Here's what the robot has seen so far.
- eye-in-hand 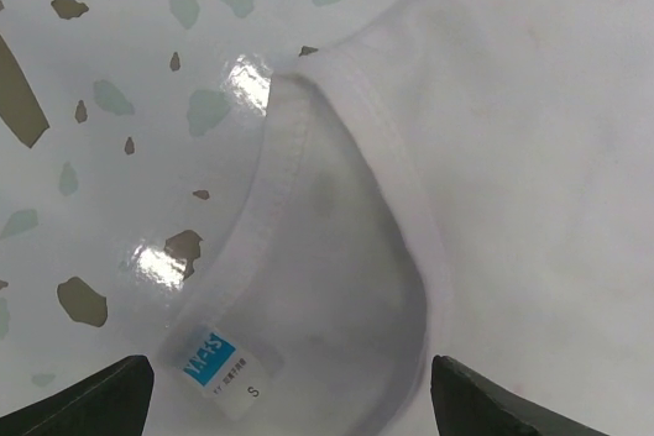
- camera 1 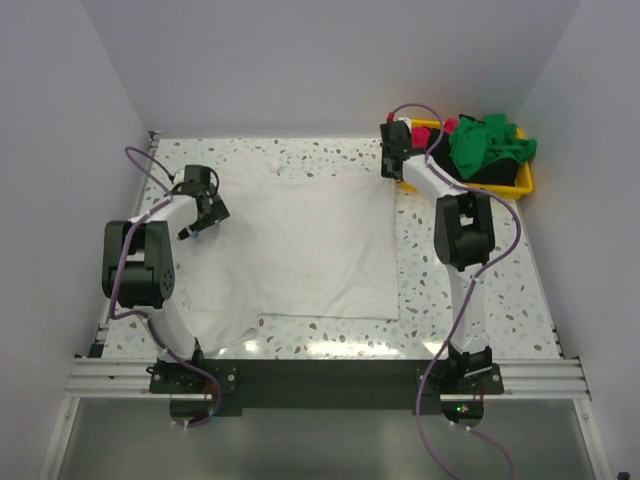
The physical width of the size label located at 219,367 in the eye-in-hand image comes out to 2.7 cm.
